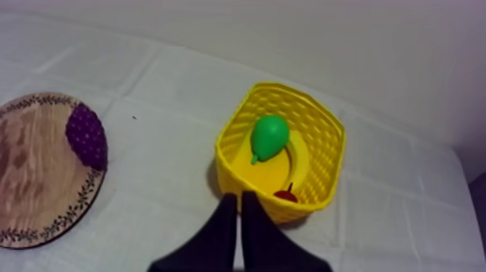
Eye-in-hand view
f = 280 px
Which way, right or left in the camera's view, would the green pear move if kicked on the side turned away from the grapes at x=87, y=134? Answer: left
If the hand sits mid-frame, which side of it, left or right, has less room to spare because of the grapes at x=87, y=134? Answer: left
